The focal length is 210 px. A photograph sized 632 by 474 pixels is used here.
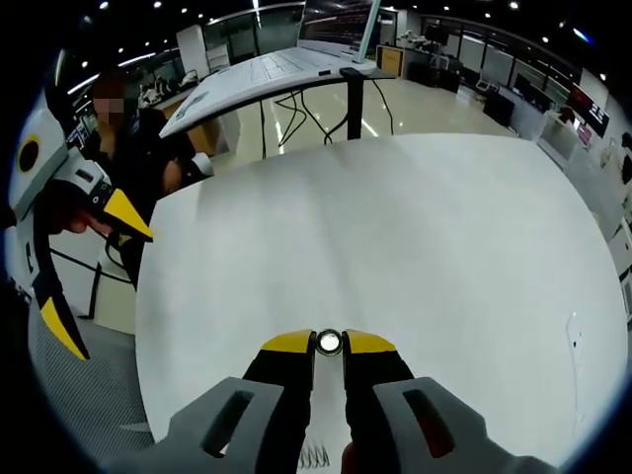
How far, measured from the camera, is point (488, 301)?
17.2cm

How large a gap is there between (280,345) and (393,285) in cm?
13.9

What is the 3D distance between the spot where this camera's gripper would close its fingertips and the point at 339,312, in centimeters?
5.9

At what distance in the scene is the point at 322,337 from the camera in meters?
0.12

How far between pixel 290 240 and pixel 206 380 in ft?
0.58

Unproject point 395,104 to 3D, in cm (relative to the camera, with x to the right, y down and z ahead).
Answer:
(98.7, -189.7, 231.0)

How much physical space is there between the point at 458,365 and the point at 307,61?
397 mm

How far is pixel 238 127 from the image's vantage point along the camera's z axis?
1960 millimetres

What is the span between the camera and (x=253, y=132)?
1931mm

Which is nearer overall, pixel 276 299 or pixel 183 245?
pixel 276 299

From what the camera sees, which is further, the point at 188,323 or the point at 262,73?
the point at 262,73

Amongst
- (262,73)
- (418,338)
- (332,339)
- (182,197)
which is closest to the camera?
(332,339)

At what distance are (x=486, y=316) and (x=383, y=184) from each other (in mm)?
214

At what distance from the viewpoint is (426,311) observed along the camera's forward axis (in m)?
0.18

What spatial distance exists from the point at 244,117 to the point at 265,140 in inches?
34.81

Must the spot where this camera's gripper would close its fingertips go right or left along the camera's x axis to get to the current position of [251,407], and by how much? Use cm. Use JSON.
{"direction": "left", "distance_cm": 2.5}

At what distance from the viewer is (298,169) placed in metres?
0.30

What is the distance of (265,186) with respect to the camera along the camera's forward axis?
282 mm

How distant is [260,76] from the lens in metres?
0.20

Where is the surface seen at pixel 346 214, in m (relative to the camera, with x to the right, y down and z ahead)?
(0.026, -0.032, 0.245)

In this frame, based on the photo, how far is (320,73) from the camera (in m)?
0.17

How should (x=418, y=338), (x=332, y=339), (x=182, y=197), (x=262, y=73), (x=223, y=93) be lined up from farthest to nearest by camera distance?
(x=182, y=197) > (x=262, y=73) > (x=223, y=93) > (x=418, y=338) > (x=332, y=339)

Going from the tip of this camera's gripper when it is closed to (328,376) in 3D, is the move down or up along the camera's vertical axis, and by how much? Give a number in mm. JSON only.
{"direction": "down", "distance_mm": 53}

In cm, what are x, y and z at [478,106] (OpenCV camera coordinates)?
(316.3, -277.6, 269.9)

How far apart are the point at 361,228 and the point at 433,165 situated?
7.45 inches

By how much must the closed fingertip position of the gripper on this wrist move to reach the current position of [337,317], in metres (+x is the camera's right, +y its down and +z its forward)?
(0.008, 0.007, 0.055)

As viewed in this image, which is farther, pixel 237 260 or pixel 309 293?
pixel 237 260
